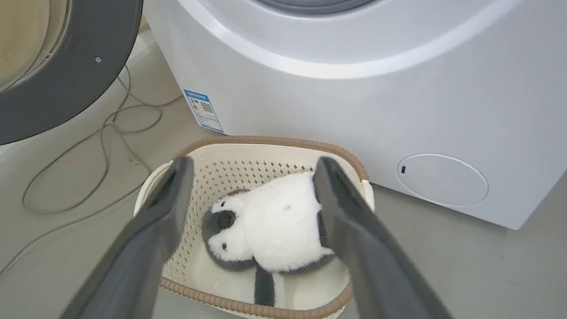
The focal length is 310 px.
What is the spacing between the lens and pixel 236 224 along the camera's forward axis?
451 millimetres

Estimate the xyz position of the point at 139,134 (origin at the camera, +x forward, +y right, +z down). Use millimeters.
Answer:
(794, -387, -69)

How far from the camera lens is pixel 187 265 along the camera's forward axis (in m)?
0.51

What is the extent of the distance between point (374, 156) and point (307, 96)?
13.8cm

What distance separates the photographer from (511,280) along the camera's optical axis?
1.491ft

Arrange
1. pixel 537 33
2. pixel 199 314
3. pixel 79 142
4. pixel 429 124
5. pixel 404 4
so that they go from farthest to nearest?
pixel 79 142
pixel 199 314
pixel 429 124
pixel 404 4
pixel 537 33

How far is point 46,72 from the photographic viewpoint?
0.38 m

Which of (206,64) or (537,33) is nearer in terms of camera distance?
(537,33)

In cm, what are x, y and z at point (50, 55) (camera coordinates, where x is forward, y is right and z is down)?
(36.8, -30.6, -13.7)

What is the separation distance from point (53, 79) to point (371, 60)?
0.43 metres

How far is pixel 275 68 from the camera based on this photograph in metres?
0.45

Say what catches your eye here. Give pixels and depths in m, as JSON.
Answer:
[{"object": "washing machine door", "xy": [91, 68], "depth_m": 0.417}]

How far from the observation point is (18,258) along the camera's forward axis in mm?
590

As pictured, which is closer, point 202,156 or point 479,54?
point 479,54

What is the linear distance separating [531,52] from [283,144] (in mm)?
298

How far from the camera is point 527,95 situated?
316 millimetres

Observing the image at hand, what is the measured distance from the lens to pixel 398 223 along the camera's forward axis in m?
0.53

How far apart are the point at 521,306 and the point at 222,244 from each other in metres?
0.41
